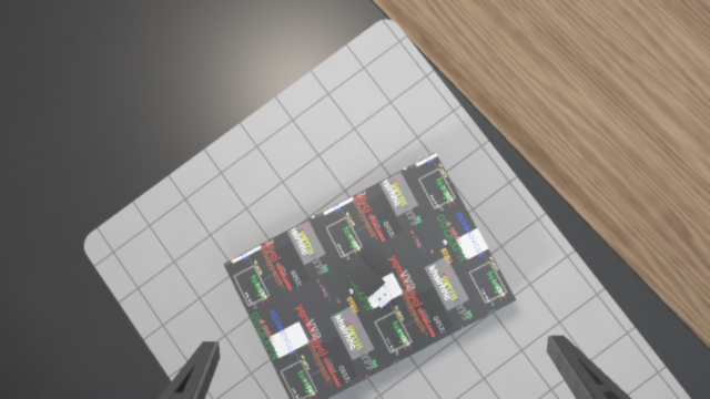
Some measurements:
Tell me which way, left or right, the TCP should go for the book. Reply in plain English.
Answer:
Left, that's it.
Tell me which way, left or right, the TCP should go for the spot at 235,255. Reply in plain English.
Answer:
Left, that's it.
Tell me which way, left or right, the TCP should go for the spot at 98,294. Reply in plain English.
Answer:
Left, that's it.
Tell me which way, left or right, the TCP should go for the spot at 120,234. Reply in plain English.
Answer:
Left, that's it.
Tell me the along-axis distance from the gripper's tips to the plug. Measure in centimetres. Reply in plain English.
Answer:
Around 26.6 cm to go.
How much does the wrist need to advance for the fingertips to be even with the book in centimetres? Reply in plain English.
Answer:
Roughly 26.6 cm.
The spot at 98,294 — how far ahead of the fingertips along the approach axis in centimetres? Reply in plain English.
Answer:
I'd say 31.1 cm.
How far in front of the tool tip does the spot at 235,255 sit along the gripper's axis, ignoring sideways offset in centimetres? Reply in plain English.
Answer:
31.4 cm along the approach axis.
